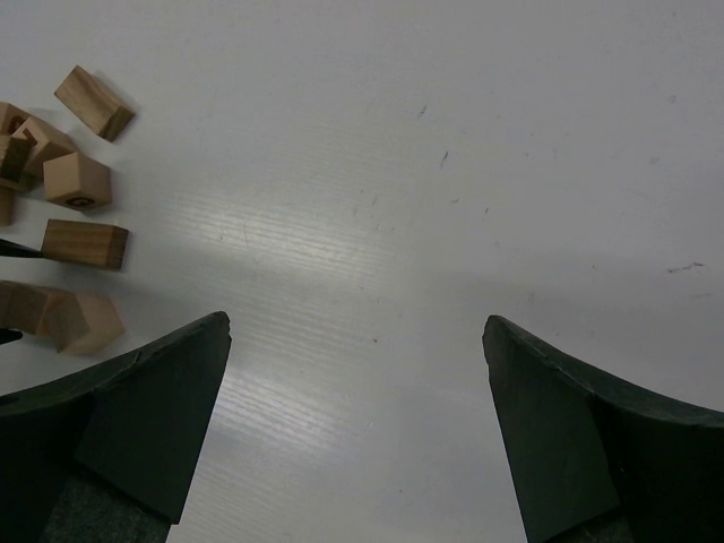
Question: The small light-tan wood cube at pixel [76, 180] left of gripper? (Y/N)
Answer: Y

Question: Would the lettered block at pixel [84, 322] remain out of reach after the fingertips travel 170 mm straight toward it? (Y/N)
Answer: Y

